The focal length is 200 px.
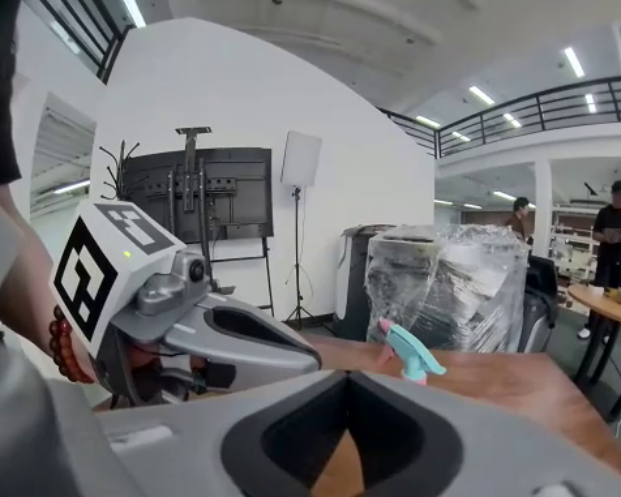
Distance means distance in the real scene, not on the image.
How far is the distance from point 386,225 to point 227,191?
114.4 centimetres

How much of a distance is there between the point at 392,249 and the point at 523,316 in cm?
102.2

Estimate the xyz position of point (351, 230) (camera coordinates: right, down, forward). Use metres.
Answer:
(0.316, -0.146, 1.517)

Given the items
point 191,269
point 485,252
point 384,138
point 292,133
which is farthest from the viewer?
point 384,138

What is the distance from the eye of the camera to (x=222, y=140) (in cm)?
139.9

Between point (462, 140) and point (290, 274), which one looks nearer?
point (290, 274)

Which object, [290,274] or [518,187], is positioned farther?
[518,187]

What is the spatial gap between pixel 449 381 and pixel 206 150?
5.764 ft

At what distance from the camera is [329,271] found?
71.21 inches

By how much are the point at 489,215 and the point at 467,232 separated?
620.2cm

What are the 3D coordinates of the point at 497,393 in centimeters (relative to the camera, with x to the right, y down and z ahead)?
(35.7, 28.2, 21.6)

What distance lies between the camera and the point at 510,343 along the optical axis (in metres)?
0.515

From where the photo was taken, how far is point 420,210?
7.162ft

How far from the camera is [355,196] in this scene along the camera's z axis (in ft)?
6.027

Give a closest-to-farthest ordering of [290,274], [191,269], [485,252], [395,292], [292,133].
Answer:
[191,269] < [485,252] < [395,292] < [292,133] < [290,274]

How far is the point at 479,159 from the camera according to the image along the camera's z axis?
2.806 metres

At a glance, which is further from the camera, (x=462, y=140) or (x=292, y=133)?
(x=462, y=140)

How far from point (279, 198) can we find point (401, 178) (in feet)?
4.541

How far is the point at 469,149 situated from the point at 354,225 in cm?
335.3

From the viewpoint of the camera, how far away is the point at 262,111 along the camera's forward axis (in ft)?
4.890

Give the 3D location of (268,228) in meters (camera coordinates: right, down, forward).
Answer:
(-0.316, -0.147, 1.493)

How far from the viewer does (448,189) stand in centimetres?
418.9

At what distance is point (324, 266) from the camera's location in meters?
1.786
